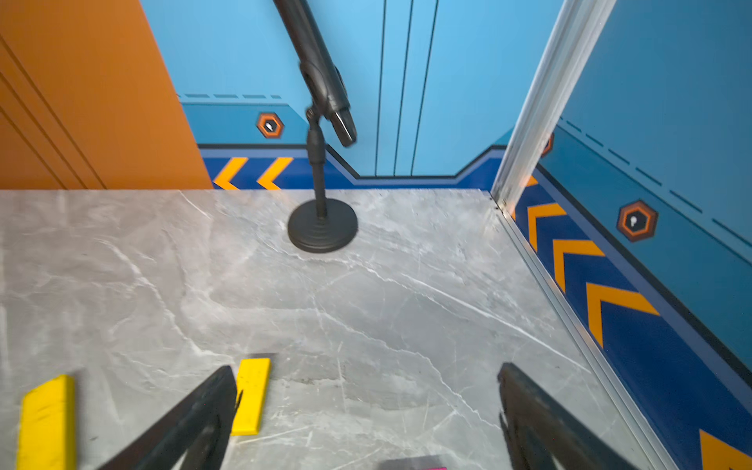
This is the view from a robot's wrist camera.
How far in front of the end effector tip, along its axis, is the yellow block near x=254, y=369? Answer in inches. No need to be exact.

5 in along the approach axis.

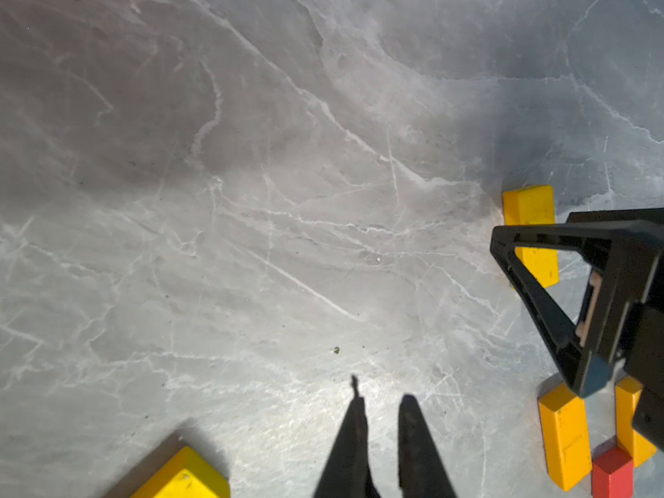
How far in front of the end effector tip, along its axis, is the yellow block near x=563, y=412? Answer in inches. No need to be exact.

4 in along the approach axis.

